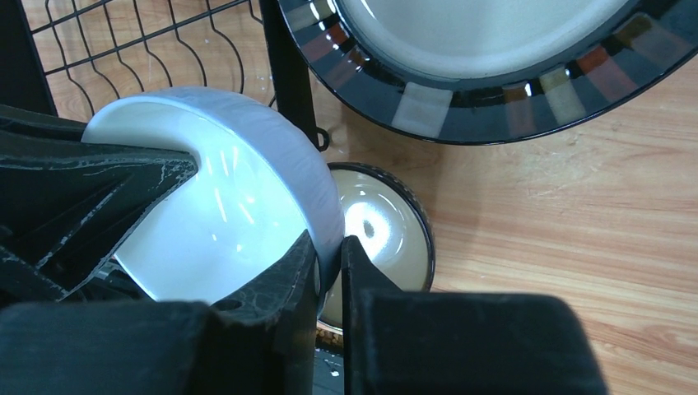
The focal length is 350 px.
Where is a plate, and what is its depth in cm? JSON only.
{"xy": [476, 72], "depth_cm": 18.0}
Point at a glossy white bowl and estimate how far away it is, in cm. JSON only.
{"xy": [224, 226], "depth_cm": 18.5}
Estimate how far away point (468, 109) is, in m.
0.18
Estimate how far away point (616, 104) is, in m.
0.15
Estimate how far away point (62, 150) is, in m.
0.13
